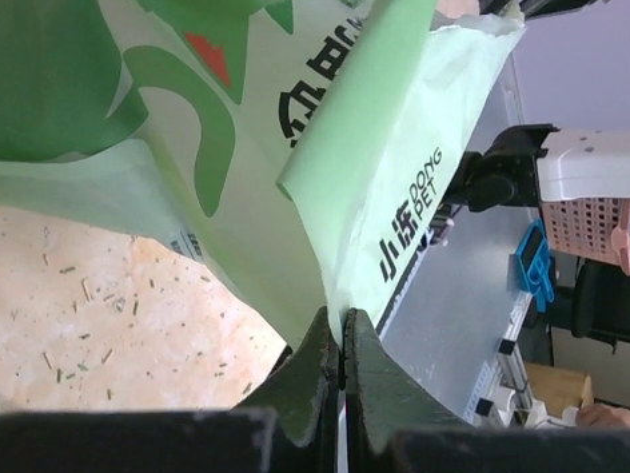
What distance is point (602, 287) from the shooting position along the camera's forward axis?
3.637 metres

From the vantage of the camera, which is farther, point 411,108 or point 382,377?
point 411,108

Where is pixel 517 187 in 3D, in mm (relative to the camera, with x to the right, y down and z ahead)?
(204, -49, 519)

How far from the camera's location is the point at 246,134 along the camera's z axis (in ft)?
0.534

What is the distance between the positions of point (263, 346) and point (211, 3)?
1.066 ft

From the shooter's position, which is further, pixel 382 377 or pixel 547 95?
pixel 547 95

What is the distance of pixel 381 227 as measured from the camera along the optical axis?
0.499 feet

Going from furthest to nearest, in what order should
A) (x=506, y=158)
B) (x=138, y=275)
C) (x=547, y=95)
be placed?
1. (x=547, y=95)
2. (x=506, y=158)
3. (x=138, y=275)

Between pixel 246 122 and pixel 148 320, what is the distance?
23.2cm

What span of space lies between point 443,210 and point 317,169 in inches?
22.88

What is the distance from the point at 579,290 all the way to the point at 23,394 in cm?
393.5

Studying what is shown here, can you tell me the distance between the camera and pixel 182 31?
174mm

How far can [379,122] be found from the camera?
0.438 feet

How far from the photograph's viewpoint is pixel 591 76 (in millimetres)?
755

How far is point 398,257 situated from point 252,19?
3.46 inches

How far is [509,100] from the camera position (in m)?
0.817

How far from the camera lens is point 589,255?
103.1cm

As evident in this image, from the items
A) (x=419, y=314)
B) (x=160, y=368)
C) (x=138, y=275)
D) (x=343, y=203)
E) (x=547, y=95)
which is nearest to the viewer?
(x=343, y=203)

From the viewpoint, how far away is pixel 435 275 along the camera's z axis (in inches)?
27.21

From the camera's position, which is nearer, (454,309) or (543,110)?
(454,309)

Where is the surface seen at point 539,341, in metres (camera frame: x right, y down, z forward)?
(1.901, 0.885, 4.275)

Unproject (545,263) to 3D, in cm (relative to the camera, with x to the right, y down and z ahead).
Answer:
(46.5, 5.5, 102.6)

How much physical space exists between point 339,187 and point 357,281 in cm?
3.0
